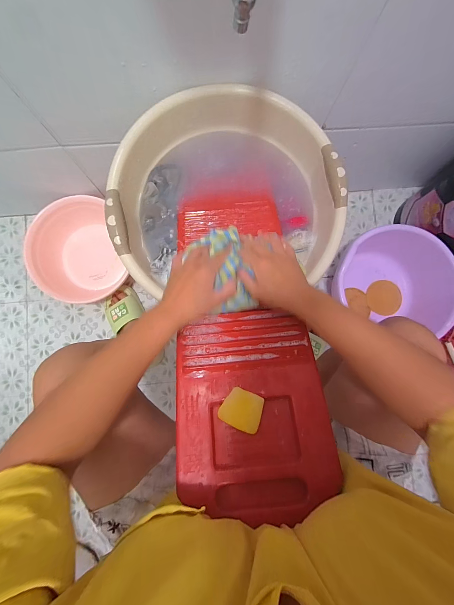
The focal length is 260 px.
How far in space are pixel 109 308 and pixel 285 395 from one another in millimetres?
658

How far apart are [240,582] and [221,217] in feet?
1.604

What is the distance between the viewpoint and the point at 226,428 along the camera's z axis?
336 mm

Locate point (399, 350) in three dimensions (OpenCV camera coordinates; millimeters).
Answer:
(191, 53, 282)

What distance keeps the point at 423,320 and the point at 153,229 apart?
855 mm

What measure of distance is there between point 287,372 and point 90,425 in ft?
0.819

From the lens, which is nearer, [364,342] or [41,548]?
[41,548]

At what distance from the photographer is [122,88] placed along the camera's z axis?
621 mm

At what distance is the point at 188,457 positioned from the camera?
30.9 centimetres

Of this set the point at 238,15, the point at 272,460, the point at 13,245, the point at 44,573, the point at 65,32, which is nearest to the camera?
the point at 44,573

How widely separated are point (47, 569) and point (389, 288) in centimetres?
100.8

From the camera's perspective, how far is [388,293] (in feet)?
2.890

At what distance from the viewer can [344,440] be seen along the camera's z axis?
418 millimetres

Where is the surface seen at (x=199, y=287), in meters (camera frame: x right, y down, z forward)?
(-0.038, -0.020, 0.346)

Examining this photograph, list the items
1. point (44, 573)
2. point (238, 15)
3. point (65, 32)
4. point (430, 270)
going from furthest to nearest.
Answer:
point (430, 270), point (65, 32), point (238, 15), point (44, 573)

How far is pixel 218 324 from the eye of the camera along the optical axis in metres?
0.389

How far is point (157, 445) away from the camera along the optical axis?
405 millimetres

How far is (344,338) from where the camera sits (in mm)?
315

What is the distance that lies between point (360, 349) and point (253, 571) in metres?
0.232

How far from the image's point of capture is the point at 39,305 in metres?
0.858

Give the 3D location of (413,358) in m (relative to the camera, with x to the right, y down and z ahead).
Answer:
(0.200, 0.060, 0.274)

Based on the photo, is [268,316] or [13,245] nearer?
[268,316]

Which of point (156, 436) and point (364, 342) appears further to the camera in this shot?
point (156, 436)
